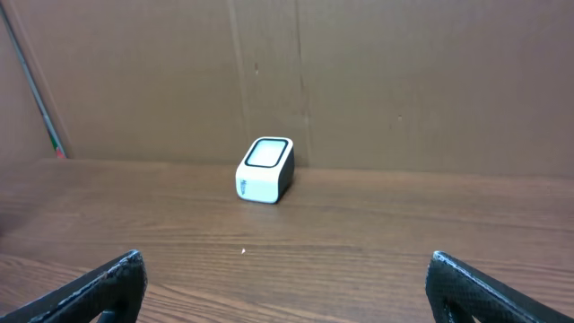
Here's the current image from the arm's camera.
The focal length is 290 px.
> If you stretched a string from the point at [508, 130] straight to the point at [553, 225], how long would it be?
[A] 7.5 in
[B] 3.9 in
A
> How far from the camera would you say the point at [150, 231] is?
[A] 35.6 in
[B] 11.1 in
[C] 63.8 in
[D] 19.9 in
D
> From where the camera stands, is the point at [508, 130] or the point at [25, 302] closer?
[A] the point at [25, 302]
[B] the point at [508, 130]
A
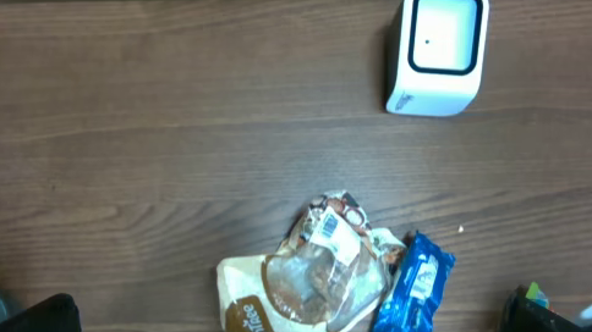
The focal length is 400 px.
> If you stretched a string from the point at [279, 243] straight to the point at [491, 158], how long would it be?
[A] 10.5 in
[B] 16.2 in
A
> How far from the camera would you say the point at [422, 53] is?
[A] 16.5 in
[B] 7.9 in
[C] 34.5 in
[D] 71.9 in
A
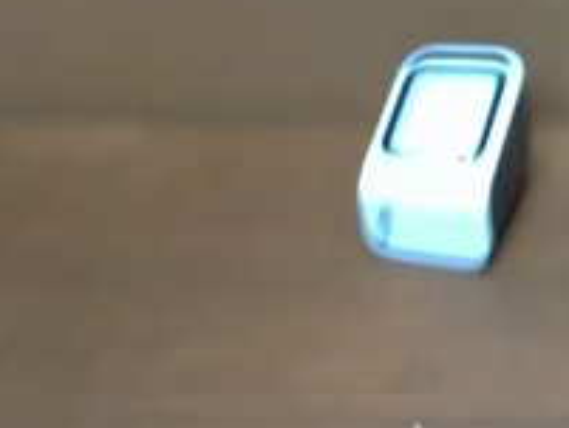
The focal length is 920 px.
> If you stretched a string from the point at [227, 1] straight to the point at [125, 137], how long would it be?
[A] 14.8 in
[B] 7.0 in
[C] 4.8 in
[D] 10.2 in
B
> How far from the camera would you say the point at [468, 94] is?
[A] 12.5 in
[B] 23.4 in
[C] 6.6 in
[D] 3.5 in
B
